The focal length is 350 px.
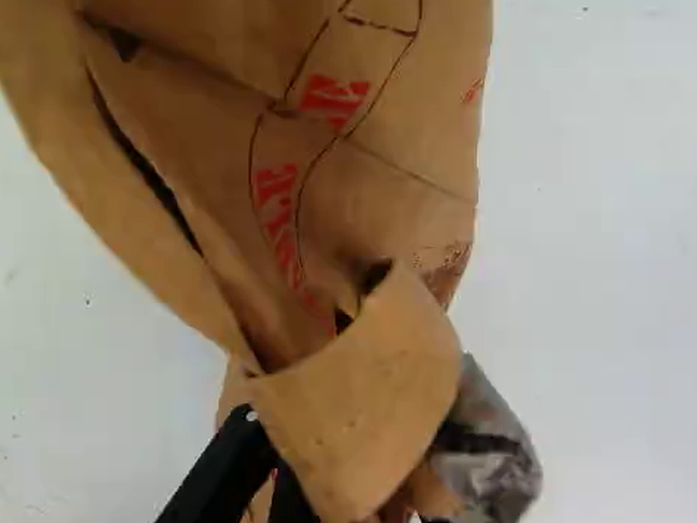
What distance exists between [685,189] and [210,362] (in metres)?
0.78

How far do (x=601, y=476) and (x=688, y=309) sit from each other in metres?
0.31

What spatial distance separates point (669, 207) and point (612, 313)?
0.19 m

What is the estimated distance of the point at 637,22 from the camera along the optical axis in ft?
1.82

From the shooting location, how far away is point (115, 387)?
47.3 cm

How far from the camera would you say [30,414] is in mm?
461

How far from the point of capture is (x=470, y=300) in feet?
1.75

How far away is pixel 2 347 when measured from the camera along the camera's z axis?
1.490 feet

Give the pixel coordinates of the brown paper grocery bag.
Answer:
(392, 167)

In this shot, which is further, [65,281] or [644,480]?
[644,480]

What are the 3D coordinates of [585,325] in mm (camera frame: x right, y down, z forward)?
(369, 101, 562)

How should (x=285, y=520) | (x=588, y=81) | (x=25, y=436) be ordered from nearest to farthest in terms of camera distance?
(x=285, y=520), (x=25, y=436), (x=588, y=81)

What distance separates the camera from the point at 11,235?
452 millimetres

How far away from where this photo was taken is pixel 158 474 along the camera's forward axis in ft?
1.59

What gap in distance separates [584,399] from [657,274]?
0.761 ft

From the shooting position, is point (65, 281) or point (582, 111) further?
point (582, 111)

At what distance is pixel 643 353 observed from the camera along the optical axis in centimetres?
57.7

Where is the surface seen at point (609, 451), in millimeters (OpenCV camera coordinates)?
(423, 309, 576)
